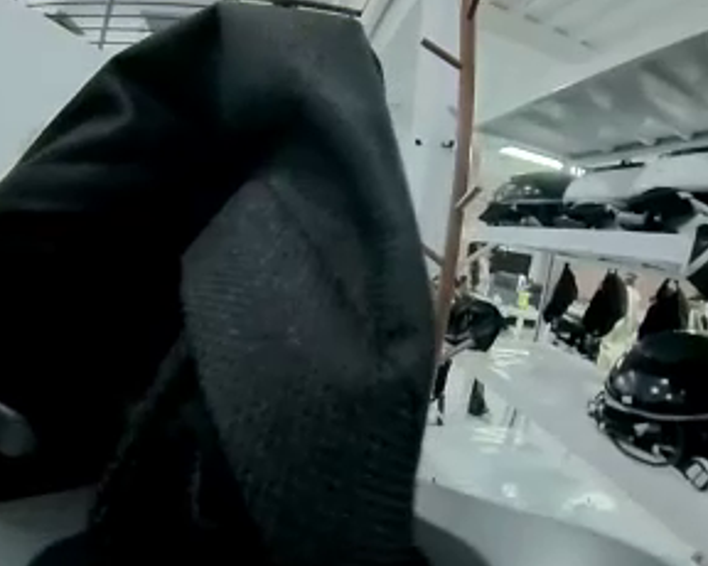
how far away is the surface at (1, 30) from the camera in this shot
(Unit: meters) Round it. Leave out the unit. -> 1.53
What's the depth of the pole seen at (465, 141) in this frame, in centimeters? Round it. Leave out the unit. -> 71
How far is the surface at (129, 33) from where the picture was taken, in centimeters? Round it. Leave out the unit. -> 314
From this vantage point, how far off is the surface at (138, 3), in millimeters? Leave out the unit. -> 3083
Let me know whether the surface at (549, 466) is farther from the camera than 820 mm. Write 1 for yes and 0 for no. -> 1
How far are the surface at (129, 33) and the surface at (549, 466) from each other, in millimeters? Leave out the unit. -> 5114
